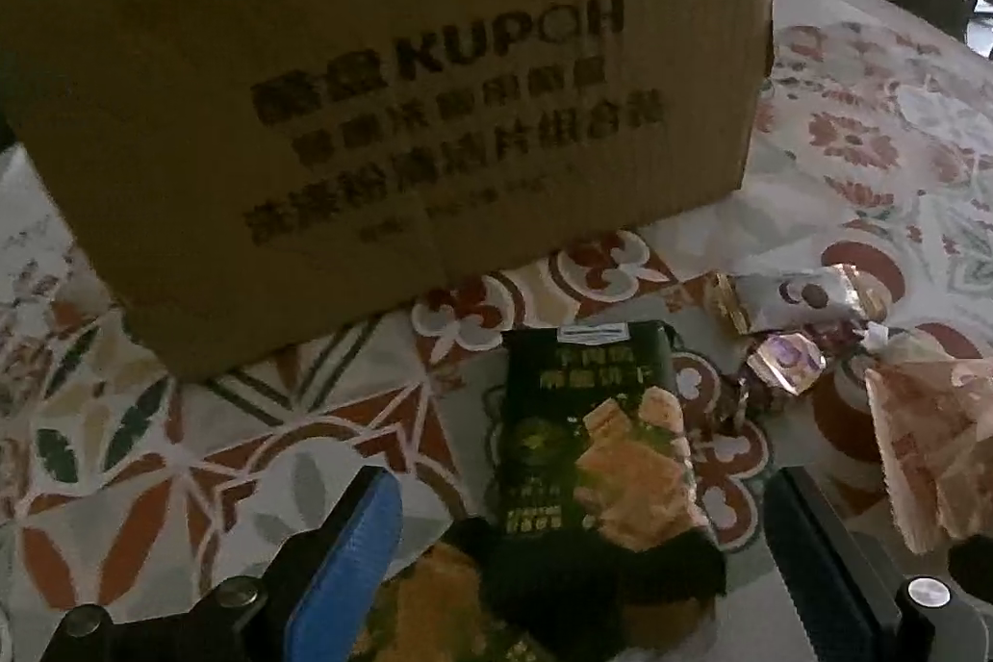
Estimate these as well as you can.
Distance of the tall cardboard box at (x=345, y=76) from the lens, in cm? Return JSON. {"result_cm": 13.0}
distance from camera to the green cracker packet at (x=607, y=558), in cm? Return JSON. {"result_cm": 11.9}
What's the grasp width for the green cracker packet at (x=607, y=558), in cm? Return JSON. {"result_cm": 4.5}
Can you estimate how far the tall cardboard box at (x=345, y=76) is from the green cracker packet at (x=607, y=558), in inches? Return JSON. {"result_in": 5.1}
